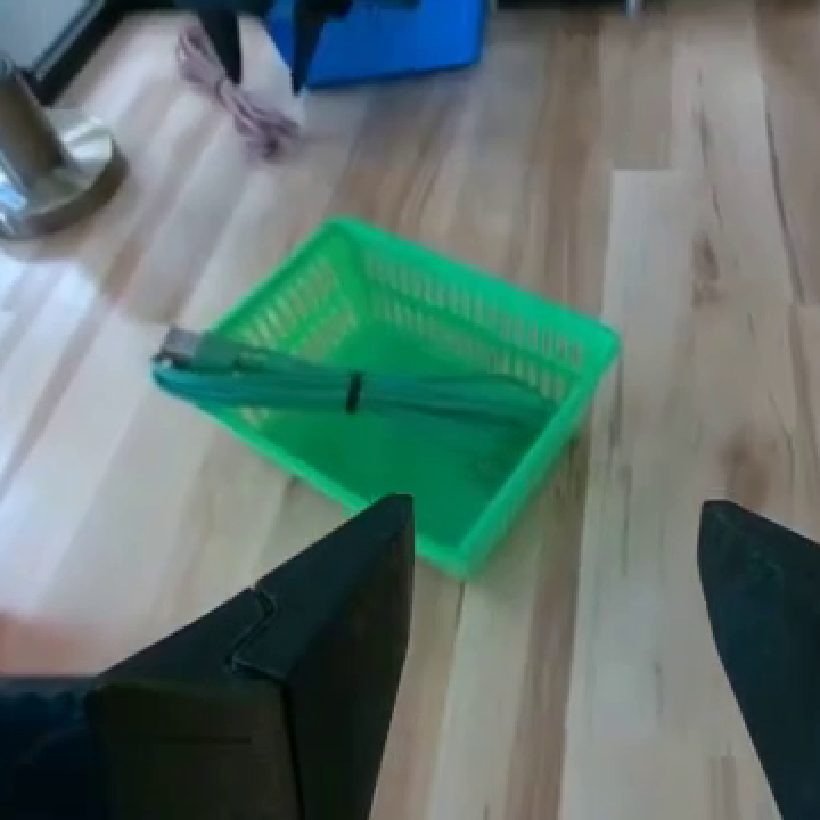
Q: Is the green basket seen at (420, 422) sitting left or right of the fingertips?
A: Left, I think.
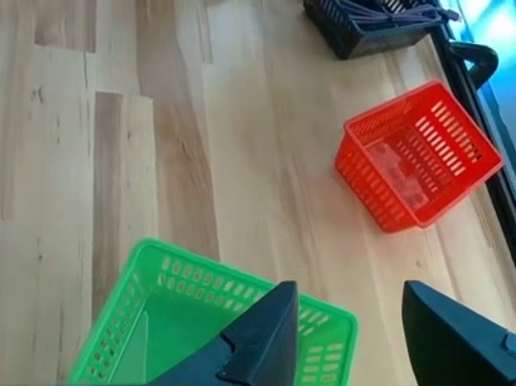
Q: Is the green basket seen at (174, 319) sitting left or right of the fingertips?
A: Left, I think.
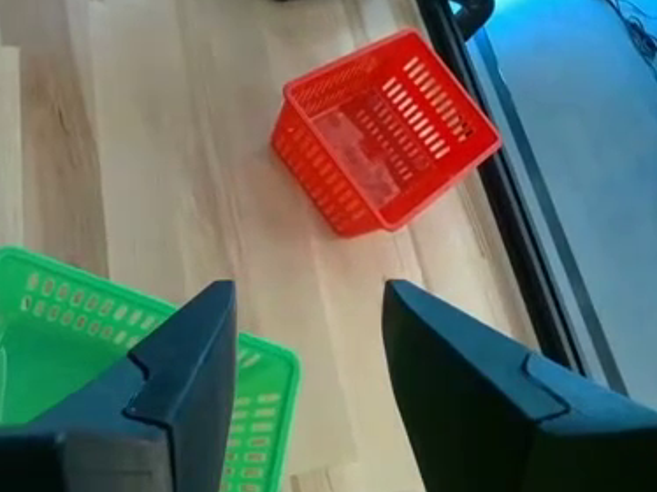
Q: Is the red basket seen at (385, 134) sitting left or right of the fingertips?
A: Right, I think.
